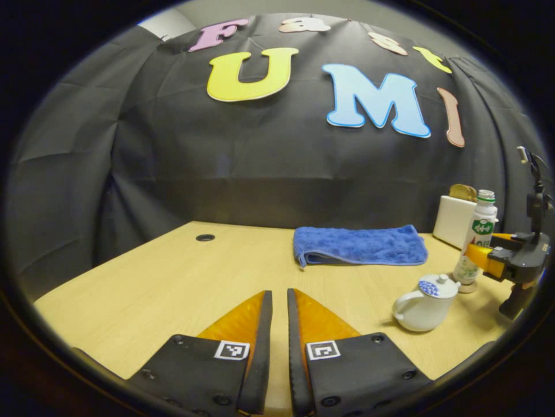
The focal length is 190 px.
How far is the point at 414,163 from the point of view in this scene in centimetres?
49.2

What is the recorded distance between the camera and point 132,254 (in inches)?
13.31

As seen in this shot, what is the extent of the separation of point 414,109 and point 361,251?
614mm

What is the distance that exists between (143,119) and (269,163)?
56.5 cm

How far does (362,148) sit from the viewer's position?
1.710ft

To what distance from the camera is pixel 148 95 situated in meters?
0.471

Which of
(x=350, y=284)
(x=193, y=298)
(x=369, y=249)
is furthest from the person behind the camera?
(x=369, y=249)

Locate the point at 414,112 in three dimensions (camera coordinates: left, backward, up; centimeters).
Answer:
(-50.1, -43.6, 39.9)

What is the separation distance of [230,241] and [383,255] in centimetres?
41.0

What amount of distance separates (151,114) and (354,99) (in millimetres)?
757

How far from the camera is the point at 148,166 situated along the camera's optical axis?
564 mm

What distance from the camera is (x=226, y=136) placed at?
0.557 metres

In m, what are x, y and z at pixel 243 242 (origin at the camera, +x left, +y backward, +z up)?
(0.096, -0.496, -0.109)

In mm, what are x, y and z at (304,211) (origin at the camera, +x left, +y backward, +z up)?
(-92, -605, -12)

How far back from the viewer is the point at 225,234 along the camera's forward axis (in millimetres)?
555

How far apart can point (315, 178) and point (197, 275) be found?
0.457 meters

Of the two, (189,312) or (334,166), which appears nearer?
(189,312)

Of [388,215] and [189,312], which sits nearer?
[189,312]

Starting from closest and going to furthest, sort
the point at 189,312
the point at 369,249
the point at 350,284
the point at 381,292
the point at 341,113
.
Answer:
1. the point at 189,312
2. the point at 381,292
3. the point at 350,284
4. the point at 369,249
5. the point at 341,113

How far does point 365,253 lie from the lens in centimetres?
38.4

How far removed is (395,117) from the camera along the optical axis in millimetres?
466

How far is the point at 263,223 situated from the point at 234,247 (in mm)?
201

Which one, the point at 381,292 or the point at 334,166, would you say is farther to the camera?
the point at 334,166
